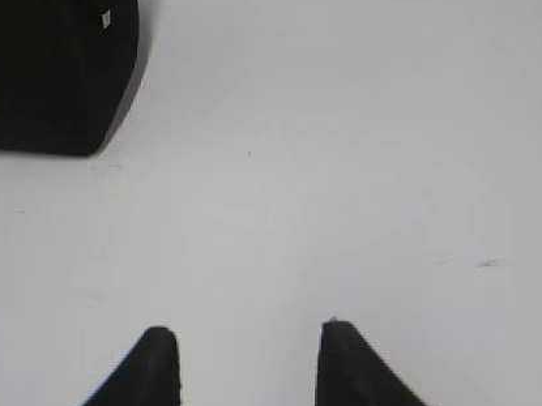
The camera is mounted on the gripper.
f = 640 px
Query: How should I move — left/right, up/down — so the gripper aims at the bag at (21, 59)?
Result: 13.0 centimeters to the left; 1.4 centimeters up.
